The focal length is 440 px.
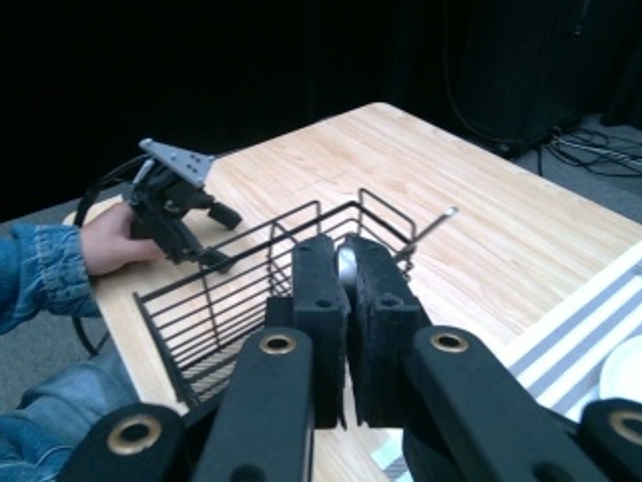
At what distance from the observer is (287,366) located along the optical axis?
63 mm

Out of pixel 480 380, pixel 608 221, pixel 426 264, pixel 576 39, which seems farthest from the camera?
pixel 576 39

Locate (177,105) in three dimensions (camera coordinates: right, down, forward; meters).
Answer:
(-0.478, -0.451, 1.428)

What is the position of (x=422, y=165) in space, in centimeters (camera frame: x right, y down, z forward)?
(15.3, -11.4, 67.0)

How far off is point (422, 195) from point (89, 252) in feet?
1.394

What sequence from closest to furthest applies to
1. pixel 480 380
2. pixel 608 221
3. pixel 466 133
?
pixel 480 380, pixel 608 221, pixel 466 133

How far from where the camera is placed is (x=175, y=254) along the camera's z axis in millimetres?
452

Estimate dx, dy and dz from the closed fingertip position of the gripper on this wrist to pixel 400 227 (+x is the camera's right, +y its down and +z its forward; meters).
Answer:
(0.096, -0.023, 0.446)

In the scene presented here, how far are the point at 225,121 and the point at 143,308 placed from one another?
1.366 meters

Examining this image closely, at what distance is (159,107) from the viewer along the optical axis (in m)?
1.396

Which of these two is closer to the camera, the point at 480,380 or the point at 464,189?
the point at 480,380

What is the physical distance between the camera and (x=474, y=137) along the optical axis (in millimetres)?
1825

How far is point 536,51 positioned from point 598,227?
1.212m

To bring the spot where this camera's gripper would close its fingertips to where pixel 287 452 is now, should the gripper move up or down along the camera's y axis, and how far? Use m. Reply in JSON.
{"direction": "down", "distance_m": 0.017}

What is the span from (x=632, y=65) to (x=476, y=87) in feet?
2.476

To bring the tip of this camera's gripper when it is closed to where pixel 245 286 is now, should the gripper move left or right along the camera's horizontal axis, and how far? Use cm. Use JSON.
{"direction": "left", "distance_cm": 8.8}

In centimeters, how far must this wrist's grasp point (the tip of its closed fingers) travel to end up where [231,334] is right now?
34.5

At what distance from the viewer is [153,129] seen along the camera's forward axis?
1.425 metres

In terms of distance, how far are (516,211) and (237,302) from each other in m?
0.379

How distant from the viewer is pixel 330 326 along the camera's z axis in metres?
0.076

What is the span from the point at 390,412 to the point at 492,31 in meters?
1.771

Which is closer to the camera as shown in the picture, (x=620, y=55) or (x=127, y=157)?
(x=127, y=157)

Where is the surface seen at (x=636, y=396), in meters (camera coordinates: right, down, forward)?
(0.267, 0.132, 0.380)

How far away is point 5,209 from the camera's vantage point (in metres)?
1.296

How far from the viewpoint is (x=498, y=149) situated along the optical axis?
5.912 ft

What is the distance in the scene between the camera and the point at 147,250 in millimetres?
468
